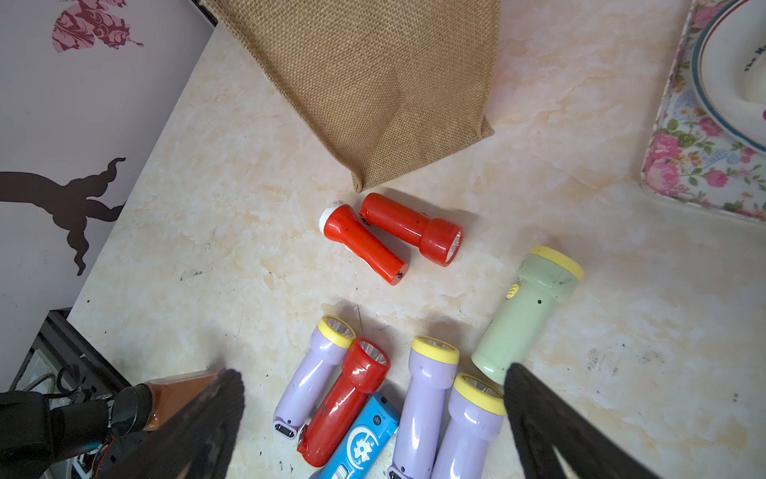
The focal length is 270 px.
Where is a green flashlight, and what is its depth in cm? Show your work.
Location: (551, 275)
Edge pixels: (484, 373), (562, 254)
Size in the image = √((562 − 484)² + (373 − 254)²) = 142 px
Real size ≈ 12.1 cm
Depth = focal length × real size ÷ size in the image = 270 × 12.1 ÷ 142 = 23.0 cm
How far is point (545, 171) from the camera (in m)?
0.303
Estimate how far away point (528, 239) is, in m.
0.290
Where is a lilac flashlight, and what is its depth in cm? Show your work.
Location: (333, 336)
Edge pixels: (297, 370), (324, 386)
Size in the image = √((324 − 297)² + (386 − 370)²) = 31 px
Real size ≈ 3.5 cm
Depth = focal length × real size ÷ size in the image = 270 × 3.5 ÷ 31 = 30.5 cm
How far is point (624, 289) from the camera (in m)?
0.251
